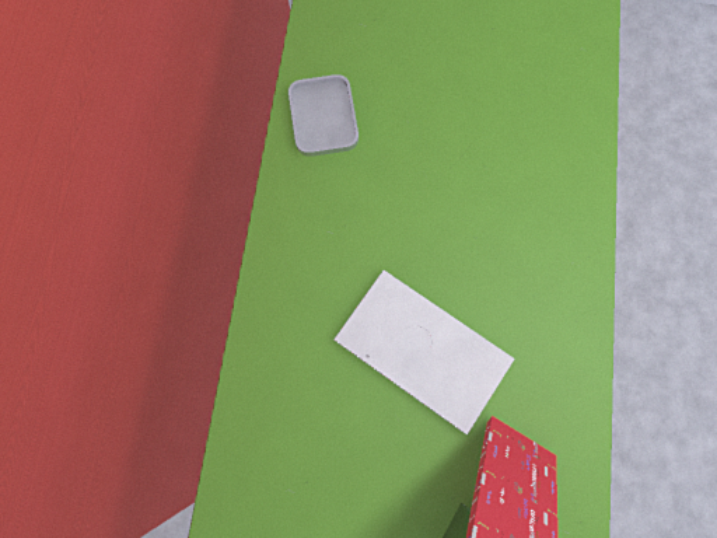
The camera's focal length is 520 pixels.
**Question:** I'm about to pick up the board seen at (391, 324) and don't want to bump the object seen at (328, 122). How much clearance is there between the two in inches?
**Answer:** 7.9

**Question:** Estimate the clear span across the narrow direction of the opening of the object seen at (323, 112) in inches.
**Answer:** 3.5

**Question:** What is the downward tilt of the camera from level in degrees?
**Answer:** 76

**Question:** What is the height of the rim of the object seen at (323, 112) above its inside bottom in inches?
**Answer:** 0.4

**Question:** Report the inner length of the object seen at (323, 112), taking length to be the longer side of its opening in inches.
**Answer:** 4.6

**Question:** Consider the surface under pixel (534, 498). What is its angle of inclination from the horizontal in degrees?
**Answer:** 52

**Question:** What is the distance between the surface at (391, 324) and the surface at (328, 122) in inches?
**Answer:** 13.1

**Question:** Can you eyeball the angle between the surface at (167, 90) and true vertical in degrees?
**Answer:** 0

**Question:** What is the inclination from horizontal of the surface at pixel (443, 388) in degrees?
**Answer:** 0

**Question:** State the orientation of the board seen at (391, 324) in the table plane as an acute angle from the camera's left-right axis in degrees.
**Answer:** 35

